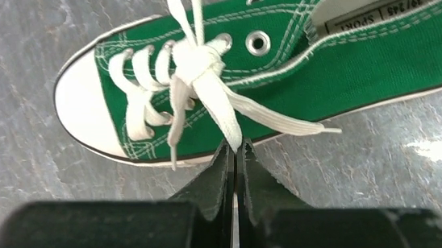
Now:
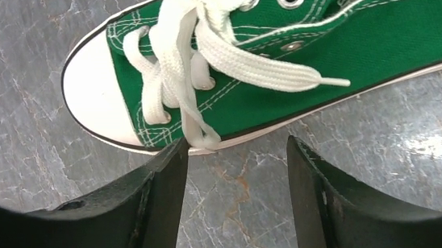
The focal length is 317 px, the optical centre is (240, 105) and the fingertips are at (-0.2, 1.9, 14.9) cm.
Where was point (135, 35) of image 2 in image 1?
[120, 58]
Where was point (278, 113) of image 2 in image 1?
[253, 132]
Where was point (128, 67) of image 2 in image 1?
[114, 86]
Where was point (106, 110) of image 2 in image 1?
[95, 124]
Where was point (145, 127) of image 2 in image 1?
[130, 141]
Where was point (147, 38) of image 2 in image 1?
[130, 62]
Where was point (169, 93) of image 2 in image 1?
[152, 113]
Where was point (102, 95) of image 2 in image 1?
[90, 110]
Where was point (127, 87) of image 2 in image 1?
[113, 104]
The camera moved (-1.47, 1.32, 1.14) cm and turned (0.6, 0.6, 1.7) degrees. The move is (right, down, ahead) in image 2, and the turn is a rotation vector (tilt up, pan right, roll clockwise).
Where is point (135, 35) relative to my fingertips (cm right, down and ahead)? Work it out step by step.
Match in image 1: (120, 58)
Lens distortion: small
Without the rotation = (120, 58) rotated by (-0.6, -0.6, -1.7) degrees = (115, 65)
Shift in y = 65 - 35 = 30 px
Pixels from centre = 65 - 105 = -40 px
Depth = (focal length × move down - pixels from centre × move ahead) / shift = (317 × 1.32 - (-40) × 1.14) / 30 = (418.44 - (-45.6)) / 30 = 464.04 / 30 = 15.5 cm
Right of the camera = (x - centre x) × depth / focal length = (135 - 240) × 15.5 / 317 = -5.1 cm
Down from the camera = (y - centre y) × depth / focal length = (35 - 105) × 15.5 / 317 = -3.4 cm
Offset = (right, down, depth) - fingertips = (-5.1, -3.4, 15.5) - (-0.2, 1.9, 14.9) = (-4.9, -5.3, 0.6) cm
Between the fingers? no
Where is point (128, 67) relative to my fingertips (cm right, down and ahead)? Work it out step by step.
Match in image 1: (114, 86)
Lens distortion: small
Without the rotation = (114, 86) rotated by (-0.6, -0.6, -1.7) degrees = (110, 93)
Shift in y = 93 - 67 = 26 px
Pixels from centre = 93 - 105 = -12 px
Depth = (focal length × move down - pixels from centre × move ahead) / shift = (317 × 1.32 - (-12) × 1.14) / 26 = (418.44 - (-13.68)) / 26 = 432.12 / 26 = 16.6 cm
Right of the camera = (x - centre x) × depth / focal length = (128 - 240) × 16.6 / 317 = -5.9 cm
Down from the camera = (y - centre y) × depth / focal length = (67 - 105) × 16.6 / 317 = -2.0 cm
Offset = (right, down, depth) - fingertips = (-5.9, -2.0, 16.6) - (-0.2, 1.9, 14.9) = (-5.7, -3.9, 1.7) cm
Between the fingers? no
